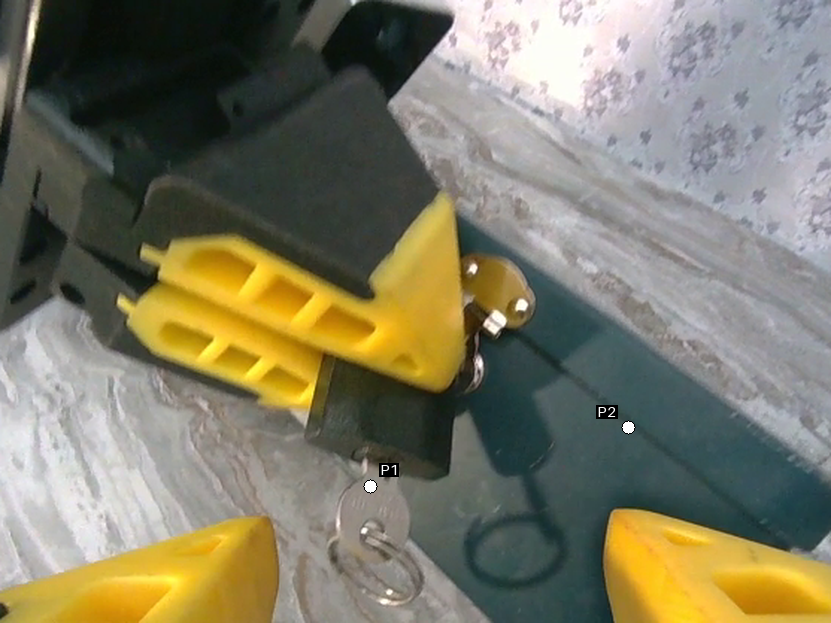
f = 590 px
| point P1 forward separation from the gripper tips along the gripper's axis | 0.021 m |
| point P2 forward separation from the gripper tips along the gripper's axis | 0.034 m |
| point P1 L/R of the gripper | Left |
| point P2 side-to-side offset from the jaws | Right by 0.040 m |
